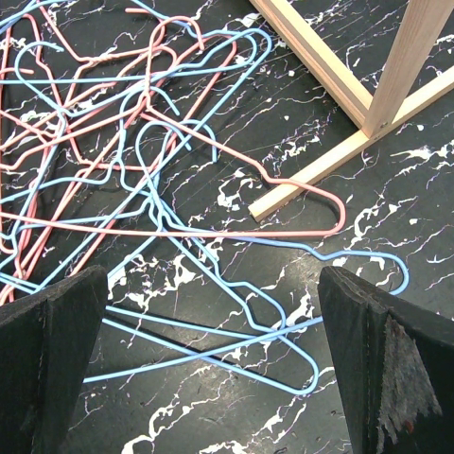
[request] Swiping the wooden bar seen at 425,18 away from the gripper: left or right, from the camera's view?
[reply] right
[request] Would the part of the wooden rack seen at 376,113 survive a crop that discards the left half of the image?
[reply] yes
[request] Pushing the wooden bar from its left side in the image, would it travel toward the edge or the middle of the photo?
[reply] the edge
